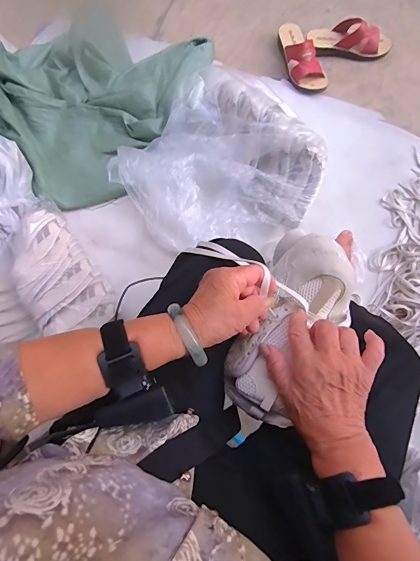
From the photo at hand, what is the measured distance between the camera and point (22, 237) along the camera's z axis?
751 mm

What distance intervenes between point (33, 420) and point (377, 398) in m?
0.347

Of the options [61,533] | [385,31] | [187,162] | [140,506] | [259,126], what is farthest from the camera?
[385,31]

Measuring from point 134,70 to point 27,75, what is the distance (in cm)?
30.4

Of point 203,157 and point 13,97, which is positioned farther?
point 13,97

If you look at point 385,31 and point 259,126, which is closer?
point 259,126

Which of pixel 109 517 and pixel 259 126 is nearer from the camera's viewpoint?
pixel 109 517

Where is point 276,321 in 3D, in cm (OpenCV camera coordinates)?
(7.6, 4.7, 39.0)

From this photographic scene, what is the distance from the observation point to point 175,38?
1020 millimetres

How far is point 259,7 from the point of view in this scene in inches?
40.44

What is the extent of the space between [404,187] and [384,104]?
10.13 inches

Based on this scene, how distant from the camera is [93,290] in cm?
73.9

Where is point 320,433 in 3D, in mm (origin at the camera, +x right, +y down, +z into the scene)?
(100, 139, 310)

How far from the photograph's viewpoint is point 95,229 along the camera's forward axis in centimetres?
89.1

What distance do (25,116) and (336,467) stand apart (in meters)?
1.090

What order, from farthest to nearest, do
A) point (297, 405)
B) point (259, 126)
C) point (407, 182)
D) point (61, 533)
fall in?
point (407, 182)
point (259, 126)
point (297, 405)
point (61, 533)

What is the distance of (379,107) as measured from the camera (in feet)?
3.084

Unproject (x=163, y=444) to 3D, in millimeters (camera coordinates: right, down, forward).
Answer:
(-43, 152, 317)

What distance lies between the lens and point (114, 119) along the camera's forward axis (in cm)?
93.0

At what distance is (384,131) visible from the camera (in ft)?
3.029

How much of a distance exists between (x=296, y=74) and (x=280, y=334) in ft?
2.782

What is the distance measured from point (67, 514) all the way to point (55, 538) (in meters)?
0.014

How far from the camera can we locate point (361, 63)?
3.231ft
